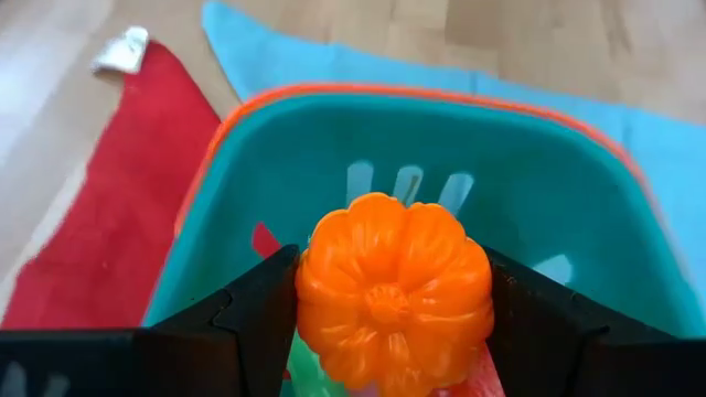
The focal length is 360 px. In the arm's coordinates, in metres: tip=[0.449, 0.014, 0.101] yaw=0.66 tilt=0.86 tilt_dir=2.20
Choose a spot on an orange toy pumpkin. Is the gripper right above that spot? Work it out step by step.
Orange toy pumpkin: at (393, 292)
Going straight down, the gripper lands at: (389, 265)
Offset right in the image ~ -0.001 m
Offset up in the image ~ -0.014 m
Image right, in the arm's axes = (cos(yaw), sin(yaw)) = (cos(0.66), sin(0.66)) = (0.790, 0.613)
Image up, in the arm's axes = (-sin(yaw), cos(yaw)) = (-0.613, 0.790)
Move = offset right * image right + offset up * image up = -0.001 * (0.790, 0.613) + (-0.014) * (-0.613, 0.790) = (0.008, -0.012) m
Target = tip + move = (0.449, 0.014) + (0.008, -0.012) = (0.457, 0.002) m
Length of the move = sqrt(0.008**2 + (-0.012)**2) = 0.014 m
Lined up (within 0.02 m)? 0.014 < 0.02, so yes
